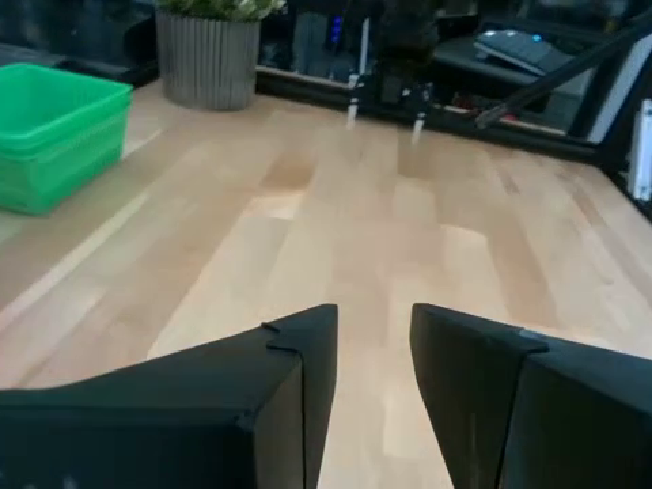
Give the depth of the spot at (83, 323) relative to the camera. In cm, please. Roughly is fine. Its depth is about 27 centimetres.
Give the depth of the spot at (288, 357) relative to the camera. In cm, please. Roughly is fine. Its depth is about 6 centimetres.
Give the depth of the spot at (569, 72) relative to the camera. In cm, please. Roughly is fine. Its depth is about 67 centimetres.
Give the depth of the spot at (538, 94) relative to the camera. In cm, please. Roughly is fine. Its depth is about 70 centimetres.
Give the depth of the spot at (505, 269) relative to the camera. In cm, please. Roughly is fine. Its depth is about 42 centimetres.
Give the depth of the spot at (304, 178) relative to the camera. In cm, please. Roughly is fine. Its depth is about 51 centimetres.
